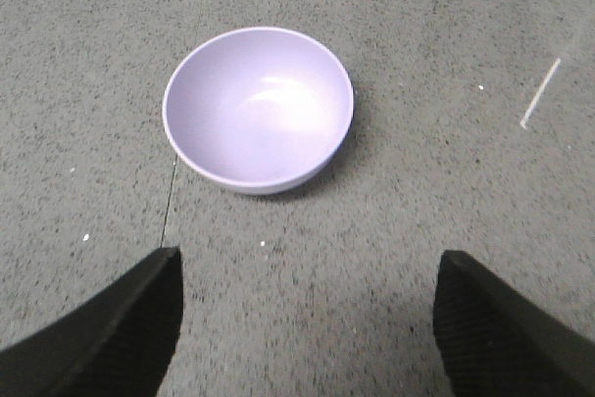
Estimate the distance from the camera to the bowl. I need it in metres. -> 0.389
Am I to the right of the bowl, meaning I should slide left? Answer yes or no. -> Yes.
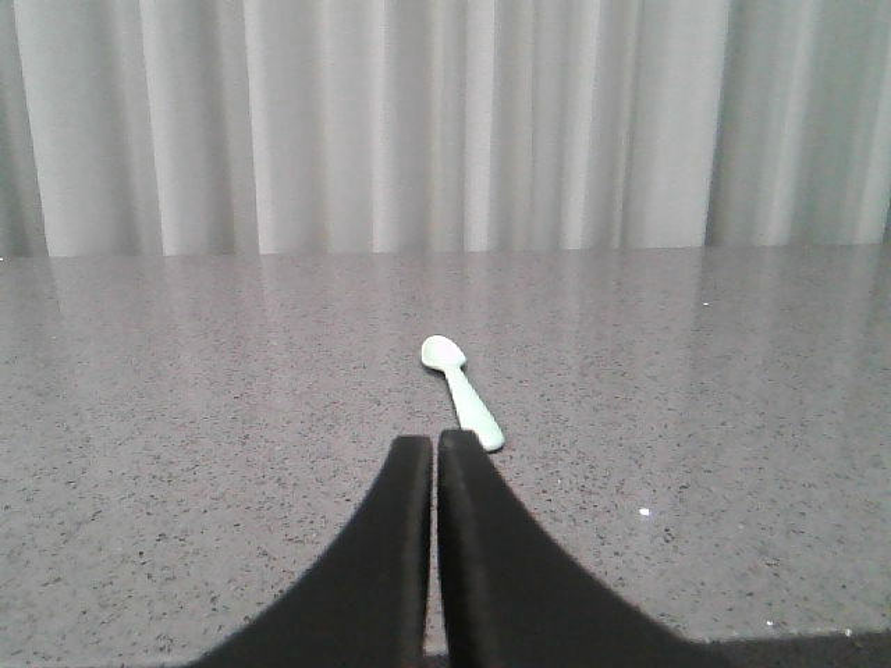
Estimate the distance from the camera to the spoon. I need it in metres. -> 0.502
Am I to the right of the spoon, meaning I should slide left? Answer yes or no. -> No.
